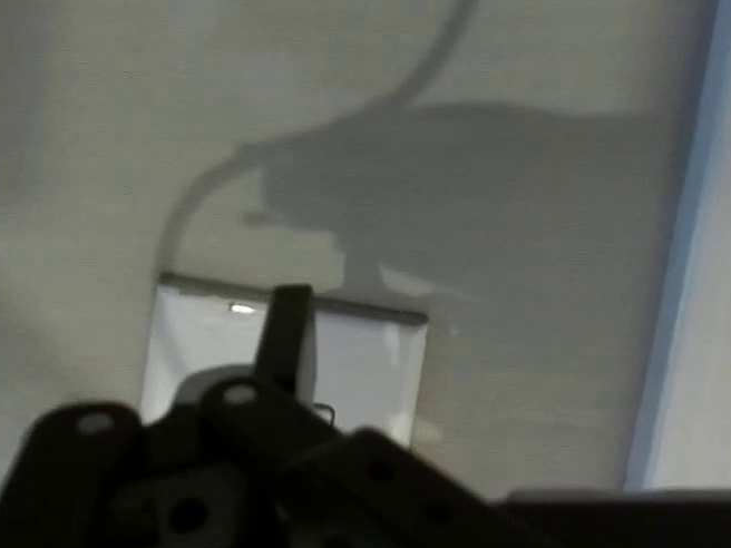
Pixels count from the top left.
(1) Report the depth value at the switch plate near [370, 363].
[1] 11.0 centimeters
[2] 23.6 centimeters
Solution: [2] 23.6 centimeters
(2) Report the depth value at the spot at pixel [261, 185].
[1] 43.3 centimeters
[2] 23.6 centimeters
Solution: [2] 23.6 centimeters
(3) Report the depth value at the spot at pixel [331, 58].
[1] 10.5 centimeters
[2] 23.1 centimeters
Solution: [2] 23.1 centimeters
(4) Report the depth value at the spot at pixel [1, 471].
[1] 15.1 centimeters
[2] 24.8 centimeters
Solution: [2] 24.8 centimeters
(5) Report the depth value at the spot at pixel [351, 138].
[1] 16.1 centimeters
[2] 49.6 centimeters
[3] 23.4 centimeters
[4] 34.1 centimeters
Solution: [3] 23.4 centimeters
